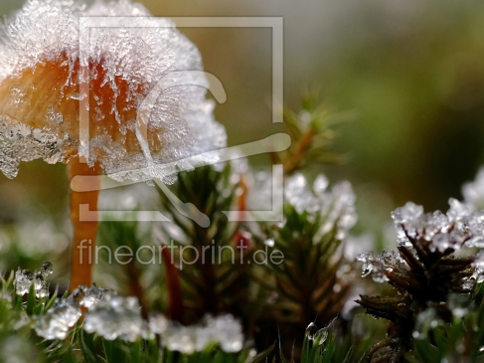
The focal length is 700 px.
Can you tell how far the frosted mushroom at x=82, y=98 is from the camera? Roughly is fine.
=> 5 centimetres
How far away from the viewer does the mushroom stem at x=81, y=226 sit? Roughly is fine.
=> 6 centimetres
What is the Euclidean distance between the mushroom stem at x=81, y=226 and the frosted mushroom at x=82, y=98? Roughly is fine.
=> 1 centimetre
